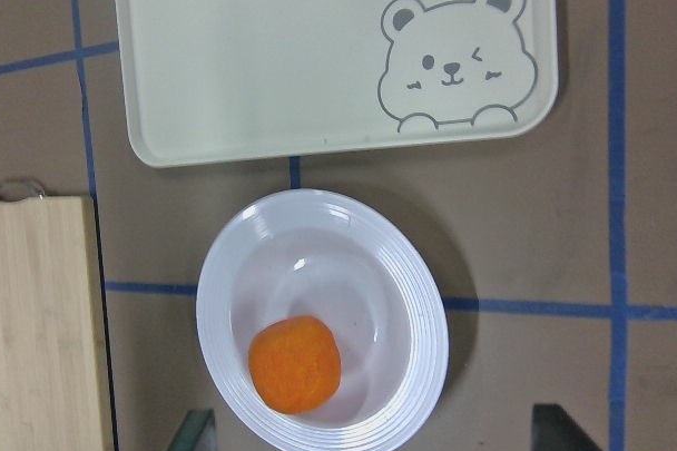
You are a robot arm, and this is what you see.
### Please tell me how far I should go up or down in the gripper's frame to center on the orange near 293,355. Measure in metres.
Down: 0.062 metres.

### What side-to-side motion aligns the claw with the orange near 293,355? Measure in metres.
Left: 0.042 metres.

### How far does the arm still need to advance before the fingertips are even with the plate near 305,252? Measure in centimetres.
27.5 centimetres.

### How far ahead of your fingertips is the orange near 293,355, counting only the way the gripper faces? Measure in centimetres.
22.4 centimetres.

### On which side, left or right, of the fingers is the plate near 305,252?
Left.

